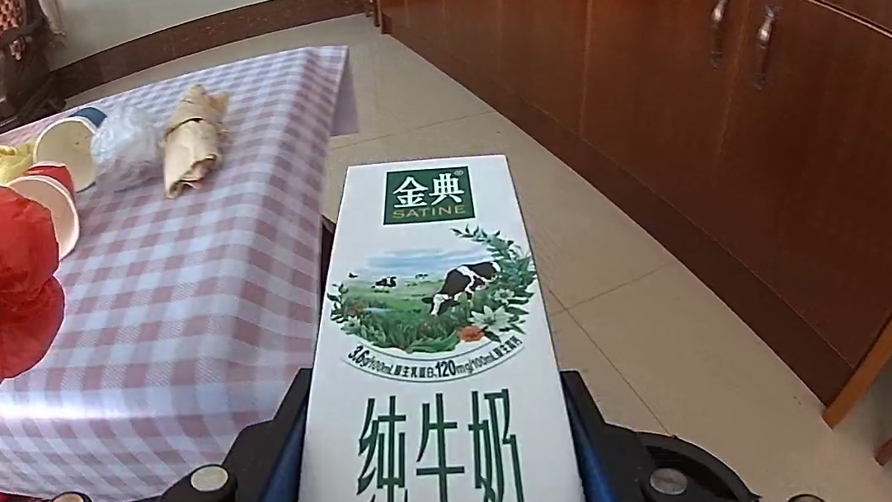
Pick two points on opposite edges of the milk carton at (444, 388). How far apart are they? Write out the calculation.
Physical size ≈ 5.1 cm
Opposite edges: (310, 398), (558, 381)
Apparent size = √((558 − 310)² + (398 − 381)²) = 249 px
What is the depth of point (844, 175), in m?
0.511
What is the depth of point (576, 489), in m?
0.081
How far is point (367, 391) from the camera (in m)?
0.100
